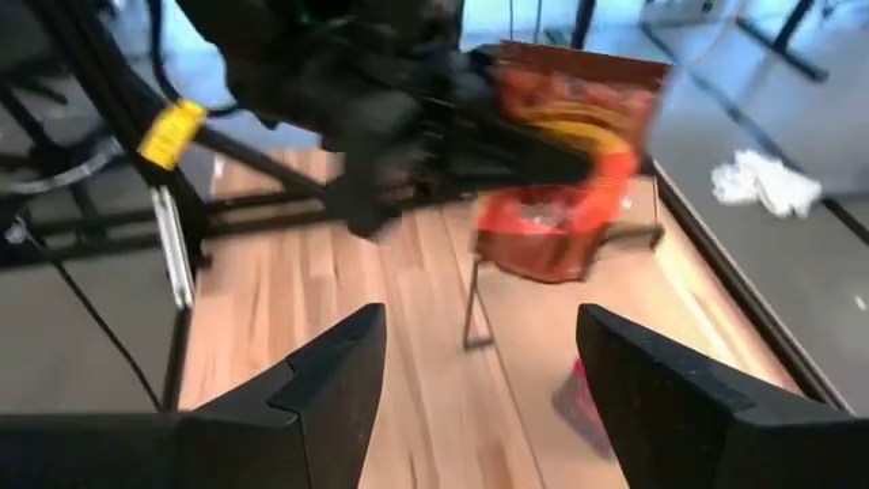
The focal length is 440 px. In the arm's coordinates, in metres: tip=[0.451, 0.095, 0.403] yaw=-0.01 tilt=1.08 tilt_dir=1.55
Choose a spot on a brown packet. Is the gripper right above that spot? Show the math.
Brown packet: pixel (580, 94)
Going straight down, the gripper lands: below the picture
Offset right in the picture ≈ 0.057 m
Offset up in the picture ≈ 0.138 m
Picture right, in the arm's axes = (cos(yaw), sin(yaw)) = (cos(-0.01), sin(-0.01)) = (1.000, -0.010)
Picture up, in the arm's axes = (-sin(yaw), cos(yaw)) = (0.010, 1.000)
Move = offset right × picture right + offset up × picture up = 0.057 × (1.000, -0.010) + 0.138 × (0.010, 1.000) = (0.058, 0.137) m
New position = tip + move = (0.451, 0.095) + (0.058, 0.137) = (0.509, 0.232) m
Length of the move = √(0.058² + 0.137²) = 0.149 m
Lined up (within 0.02 m)? 0.149 ≥ 0.02, so no
